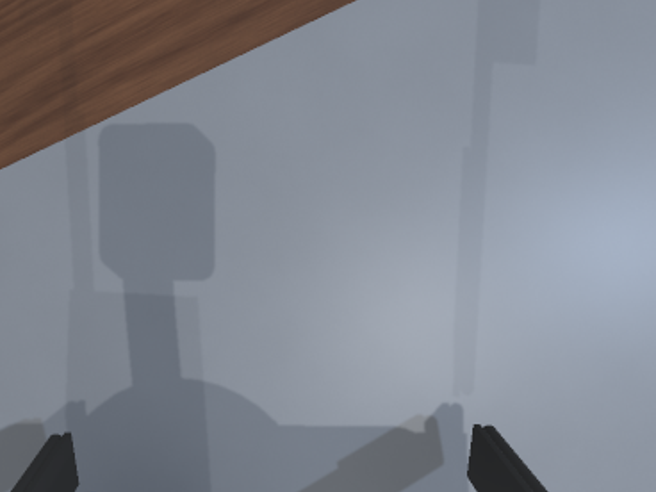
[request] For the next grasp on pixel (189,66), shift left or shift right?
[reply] For pixel (189,66), it's left.
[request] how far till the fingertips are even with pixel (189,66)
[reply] 0.047 m from the fingertips.
